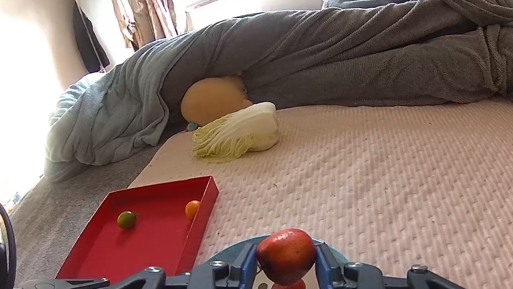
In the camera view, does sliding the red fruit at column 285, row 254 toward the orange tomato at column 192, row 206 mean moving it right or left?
Left
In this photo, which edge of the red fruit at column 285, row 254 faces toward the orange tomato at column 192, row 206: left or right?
Left
